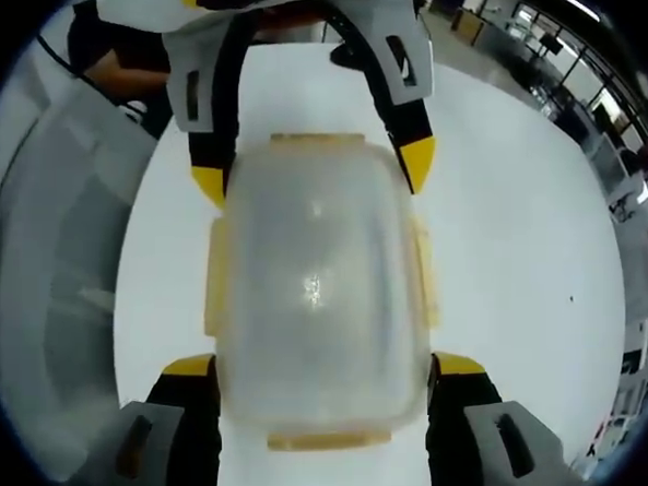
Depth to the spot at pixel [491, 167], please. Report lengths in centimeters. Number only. 24.5
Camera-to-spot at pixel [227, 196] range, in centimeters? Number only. 13.6
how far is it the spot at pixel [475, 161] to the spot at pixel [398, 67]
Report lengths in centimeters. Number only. 24.3
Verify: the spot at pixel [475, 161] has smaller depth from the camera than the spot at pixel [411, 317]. no
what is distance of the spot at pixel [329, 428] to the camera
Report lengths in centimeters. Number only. 9.5
